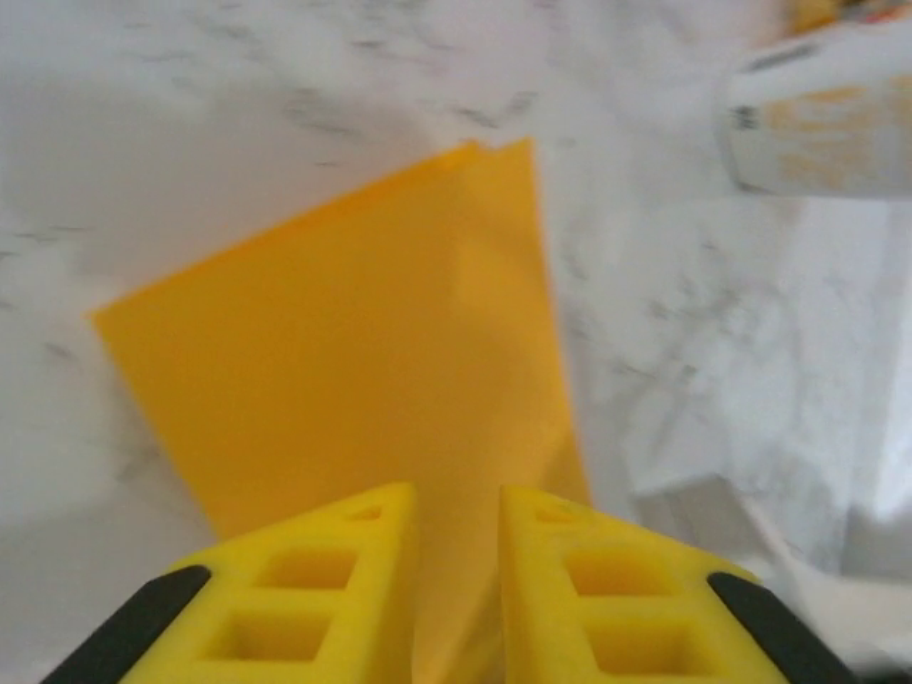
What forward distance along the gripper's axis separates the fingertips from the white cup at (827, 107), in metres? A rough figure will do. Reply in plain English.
The gripper's remaining advance to be level with the white cup at (827, 107) is 0.16 metres.
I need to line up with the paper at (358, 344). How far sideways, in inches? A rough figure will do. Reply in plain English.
The off-center distance of the paper at (358, 344) from the gripper centerline is 1 inch left.
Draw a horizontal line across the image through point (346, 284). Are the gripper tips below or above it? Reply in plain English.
The gripper tips appear below point (346, 284) in the image.
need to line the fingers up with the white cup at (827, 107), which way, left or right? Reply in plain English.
In the photo, the white cup at (827, 107) is found to the right of the gripper.
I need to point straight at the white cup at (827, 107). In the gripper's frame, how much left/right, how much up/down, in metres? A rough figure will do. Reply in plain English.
The sideways and vertical offset from the gripper's axis to the white cup at (827, 107) is 0.14 metres to the right and 0.05 metres up.
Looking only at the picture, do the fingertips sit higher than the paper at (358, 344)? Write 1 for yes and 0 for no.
0.
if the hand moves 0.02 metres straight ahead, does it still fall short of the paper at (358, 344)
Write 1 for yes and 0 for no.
1
